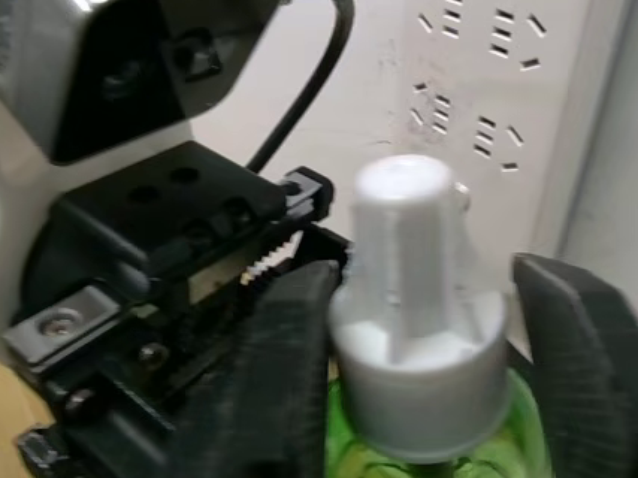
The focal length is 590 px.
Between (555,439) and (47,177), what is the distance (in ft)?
0.340

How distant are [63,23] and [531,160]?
222 mm

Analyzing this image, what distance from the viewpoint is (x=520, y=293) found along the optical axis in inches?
3.71

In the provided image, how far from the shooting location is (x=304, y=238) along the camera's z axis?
0.143m

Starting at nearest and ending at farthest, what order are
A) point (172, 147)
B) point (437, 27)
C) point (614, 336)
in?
point (614, 336), point (172, 147), point (437, 27)

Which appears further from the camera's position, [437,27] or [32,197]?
[437,27]

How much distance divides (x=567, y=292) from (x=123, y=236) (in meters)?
0.081

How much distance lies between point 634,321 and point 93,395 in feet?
0.289

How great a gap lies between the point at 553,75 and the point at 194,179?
0.548ft

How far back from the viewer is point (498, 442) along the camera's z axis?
97mm

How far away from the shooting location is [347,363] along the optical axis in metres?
0.085

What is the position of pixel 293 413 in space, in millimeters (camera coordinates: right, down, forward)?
(-3, 19, 64)

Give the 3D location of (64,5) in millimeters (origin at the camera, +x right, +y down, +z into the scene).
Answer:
(-34, -31, 80)

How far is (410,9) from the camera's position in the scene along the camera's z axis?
0.900 feet

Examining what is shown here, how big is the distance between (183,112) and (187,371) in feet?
0.168

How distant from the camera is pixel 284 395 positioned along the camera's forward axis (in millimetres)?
66

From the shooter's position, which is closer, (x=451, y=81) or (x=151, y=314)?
(x=151, y=314)

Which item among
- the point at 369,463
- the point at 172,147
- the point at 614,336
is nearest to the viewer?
the point at 614,336

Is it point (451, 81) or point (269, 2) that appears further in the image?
point (451, 81)

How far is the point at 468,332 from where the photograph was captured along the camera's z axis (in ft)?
0.266

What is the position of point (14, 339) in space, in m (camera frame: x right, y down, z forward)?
(-0.053, 0.018, 0.109)

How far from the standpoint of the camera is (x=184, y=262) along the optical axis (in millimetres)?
117

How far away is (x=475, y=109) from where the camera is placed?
27.1 centimetres
